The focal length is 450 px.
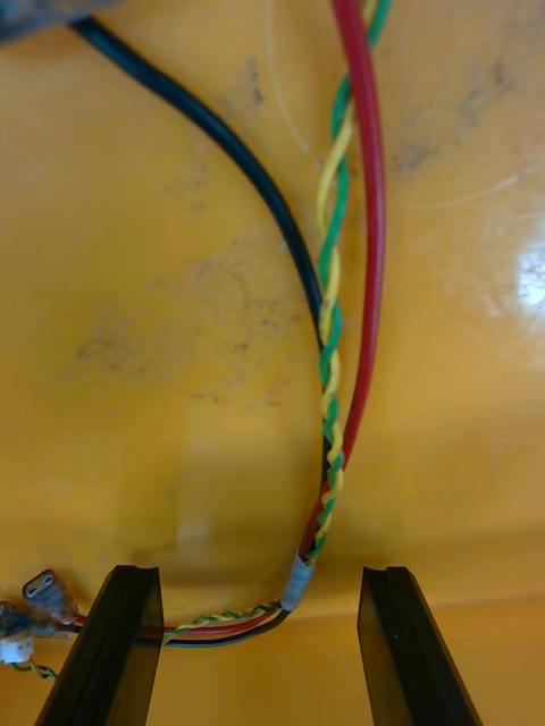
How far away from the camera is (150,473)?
3.03 inches

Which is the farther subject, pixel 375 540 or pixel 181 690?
pixel 181 690

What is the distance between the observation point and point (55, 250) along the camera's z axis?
49 millimetres

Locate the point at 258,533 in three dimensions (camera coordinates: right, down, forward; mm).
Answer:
(-1, 35, 92)

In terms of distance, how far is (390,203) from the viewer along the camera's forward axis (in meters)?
0.046

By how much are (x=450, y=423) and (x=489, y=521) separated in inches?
1.39

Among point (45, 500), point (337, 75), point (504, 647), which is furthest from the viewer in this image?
point (504, 647)

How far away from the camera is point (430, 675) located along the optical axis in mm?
74

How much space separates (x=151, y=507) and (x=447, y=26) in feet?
0.267

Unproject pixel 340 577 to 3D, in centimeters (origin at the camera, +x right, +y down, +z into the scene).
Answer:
(1.9, 5.2, 10.8)

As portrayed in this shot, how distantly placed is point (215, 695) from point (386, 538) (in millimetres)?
73

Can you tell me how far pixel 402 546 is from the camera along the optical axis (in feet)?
0.317

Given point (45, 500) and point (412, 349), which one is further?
point (45, 500)

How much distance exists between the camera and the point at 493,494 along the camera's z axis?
84 mm

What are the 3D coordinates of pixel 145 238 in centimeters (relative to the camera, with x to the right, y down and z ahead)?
(-1.3, -1.3, 4.8)

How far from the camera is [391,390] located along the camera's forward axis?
0.064 m

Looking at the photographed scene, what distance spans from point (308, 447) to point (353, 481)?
0.013 meters

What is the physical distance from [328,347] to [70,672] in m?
0.069

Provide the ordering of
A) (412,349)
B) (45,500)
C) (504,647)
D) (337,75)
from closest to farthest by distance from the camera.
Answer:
(337,75) < (412,349) < (45,500) < (504,647)

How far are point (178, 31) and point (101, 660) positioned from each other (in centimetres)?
9.0

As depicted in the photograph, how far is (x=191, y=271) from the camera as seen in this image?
51 millimetres

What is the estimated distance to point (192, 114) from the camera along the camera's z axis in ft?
0.129

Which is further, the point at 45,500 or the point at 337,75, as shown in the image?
the point at 45,500
